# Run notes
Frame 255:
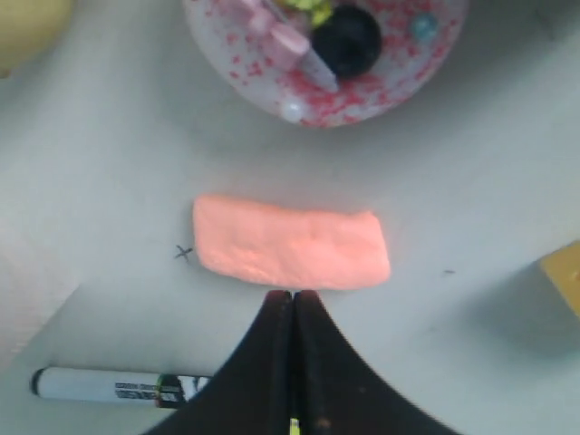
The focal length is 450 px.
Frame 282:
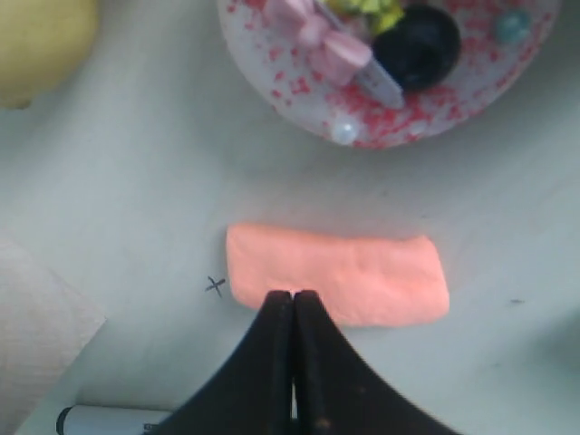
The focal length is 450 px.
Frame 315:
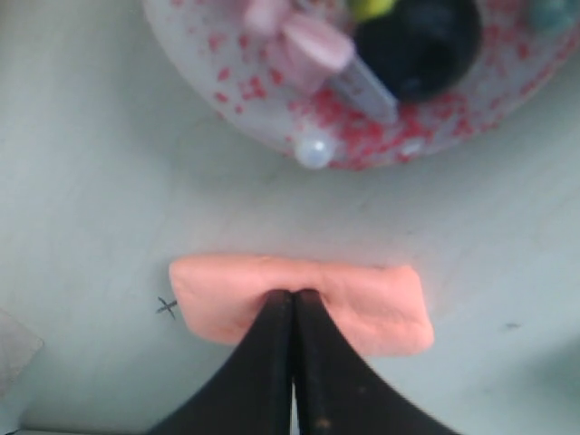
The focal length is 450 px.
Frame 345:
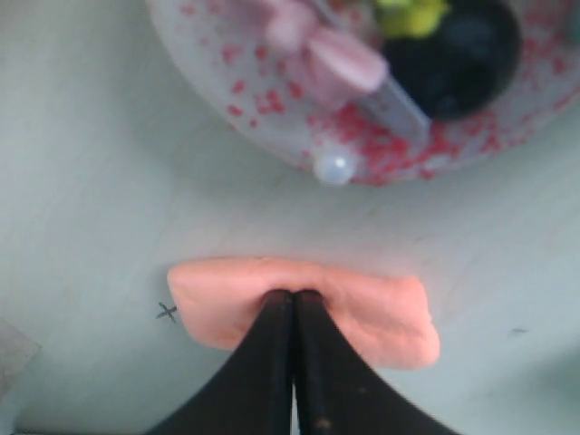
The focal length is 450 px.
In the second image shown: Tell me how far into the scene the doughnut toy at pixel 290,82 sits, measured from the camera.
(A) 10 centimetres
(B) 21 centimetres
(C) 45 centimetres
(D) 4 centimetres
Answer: (A) 10 centimetres
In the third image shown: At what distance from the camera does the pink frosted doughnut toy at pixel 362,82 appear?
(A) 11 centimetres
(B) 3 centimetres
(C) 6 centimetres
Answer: (C) 6 centimetres
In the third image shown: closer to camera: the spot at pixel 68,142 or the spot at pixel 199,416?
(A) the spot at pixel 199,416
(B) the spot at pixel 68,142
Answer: (A) the spot at pixel 199,416
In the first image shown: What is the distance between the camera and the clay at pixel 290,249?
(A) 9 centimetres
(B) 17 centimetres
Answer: (B) 17 centimetres
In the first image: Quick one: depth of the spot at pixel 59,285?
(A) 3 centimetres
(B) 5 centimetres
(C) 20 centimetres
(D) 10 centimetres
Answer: (C) 20 centimetres
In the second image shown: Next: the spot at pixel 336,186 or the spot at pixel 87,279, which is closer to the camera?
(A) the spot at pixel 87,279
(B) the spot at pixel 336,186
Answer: (B) the spot at pixel 336,186
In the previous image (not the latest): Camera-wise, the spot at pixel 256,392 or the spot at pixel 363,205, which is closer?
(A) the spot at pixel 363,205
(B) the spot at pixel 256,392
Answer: (B) the spot at pixel 256,392
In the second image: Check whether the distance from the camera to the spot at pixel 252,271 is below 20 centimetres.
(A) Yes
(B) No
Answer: (A) Yes
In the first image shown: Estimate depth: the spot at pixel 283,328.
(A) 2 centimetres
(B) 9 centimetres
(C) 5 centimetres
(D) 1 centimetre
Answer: (B) 9 centimetres
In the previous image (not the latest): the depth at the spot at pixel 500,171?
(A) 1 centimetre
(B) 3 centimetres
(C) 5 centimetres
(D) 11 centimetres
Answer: (D) 11 centimetres
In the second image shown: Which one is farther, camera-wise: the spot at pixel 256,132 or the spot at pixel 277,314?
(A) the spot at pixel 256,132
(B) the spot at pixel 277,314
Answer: (A) the spot at pixel 256,132
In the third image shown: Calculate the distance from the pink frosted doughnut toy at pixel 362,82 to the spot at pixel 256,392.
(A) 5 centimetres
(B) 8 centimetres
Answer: (A) 5 centimetres
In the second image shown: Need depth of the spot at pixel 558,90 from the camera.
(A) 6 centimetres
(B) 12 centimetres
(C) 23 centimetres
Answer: (B) 12 centimetres
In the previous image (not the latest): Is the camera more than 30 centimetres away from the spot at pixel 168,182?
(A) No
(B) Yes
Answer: (A) No
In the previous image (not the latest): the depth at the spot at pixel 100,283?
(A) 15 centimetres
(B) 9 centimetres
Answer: (A) 15 centimetres
